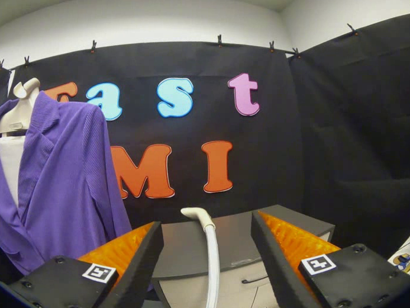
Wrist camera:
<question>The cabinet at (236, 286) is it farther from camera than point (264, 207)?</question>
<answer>No</answer>
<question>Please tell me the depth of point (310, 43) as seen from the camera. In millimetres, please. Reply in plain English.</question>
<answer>The estimated depth of point (310, 43) from the camera is 1425 millimetres.</answer>
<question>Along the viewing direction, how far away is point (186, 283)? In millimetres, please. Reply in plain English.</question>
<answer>The camera is separated from point (186, 283) by 347 millimetres.</answer>
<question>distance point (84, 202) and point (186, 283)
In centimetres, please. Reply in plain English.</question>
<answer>Measured in 3D, the distance from point (84, 202) to point (186, 283) is 30.0 centimetres.</answer>
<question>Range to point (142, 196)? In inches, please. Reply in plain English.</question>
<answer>The distance between the lens and point (142, 196) is 38.9 inches.</answer>
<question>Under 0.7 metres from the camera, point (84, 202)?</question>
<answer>Yes</answer>
